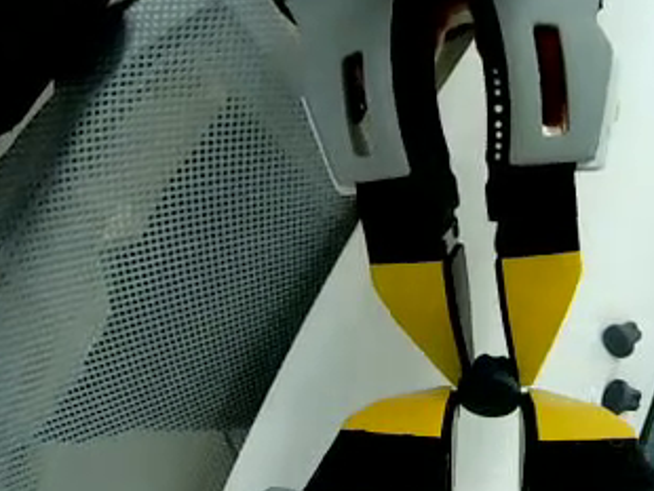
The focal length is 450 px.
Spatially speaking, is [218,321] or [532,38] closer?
[532,38]

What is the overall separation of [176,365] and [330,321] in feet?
0.321

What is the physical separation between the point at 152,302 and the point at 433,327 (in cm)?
16.7

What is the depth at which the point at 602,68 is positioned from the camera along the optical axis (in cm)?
8.1

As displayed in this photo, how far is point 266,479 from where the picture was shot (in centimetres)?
22.0

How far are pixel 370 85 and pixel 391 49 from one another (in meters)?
0.010

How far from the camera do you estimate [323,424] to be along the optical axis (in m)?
0.222

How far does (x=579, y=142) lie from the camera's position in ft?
0.292

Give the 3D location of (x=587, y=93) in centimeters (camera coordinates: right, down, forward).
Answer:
(5.8, -3.4, 8.5)

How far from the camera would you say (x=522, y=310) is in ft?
0.353

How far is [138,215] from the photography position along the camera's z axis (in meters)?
0.213

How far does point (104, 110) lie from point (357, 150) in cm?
14.1

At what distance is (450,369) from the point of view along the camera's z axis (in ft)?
0.407

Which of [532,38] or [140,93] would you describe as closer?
[532,38]

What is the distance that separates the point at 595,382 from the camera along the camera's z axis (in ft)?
0.610

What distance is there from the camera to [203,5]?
185 mm

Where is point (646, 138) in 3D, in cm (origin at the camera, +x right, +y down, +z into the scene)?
(19.6, -6.4, 21.9)

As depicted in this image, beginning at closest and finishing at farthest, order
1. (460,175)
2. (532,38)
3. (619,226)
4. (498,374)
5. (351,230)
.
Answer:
(532,38) → (498,374) → (619,226) → (460,175) → (351,230)

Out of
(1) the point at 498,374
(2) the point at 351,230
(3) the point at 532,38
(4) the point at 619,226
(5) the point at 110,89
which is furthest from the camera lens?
(2) the point at 351,230

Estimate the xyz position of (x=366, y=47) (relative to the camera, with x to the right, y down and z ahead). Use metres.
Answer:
(0.008, -0.049, 0.103)

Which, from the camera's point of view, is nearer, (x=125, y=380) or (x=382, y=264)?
(x=382, y=264)

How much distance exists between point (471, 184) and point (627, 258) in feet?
0.324

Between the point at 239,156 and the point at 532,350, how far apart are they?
17.4cm
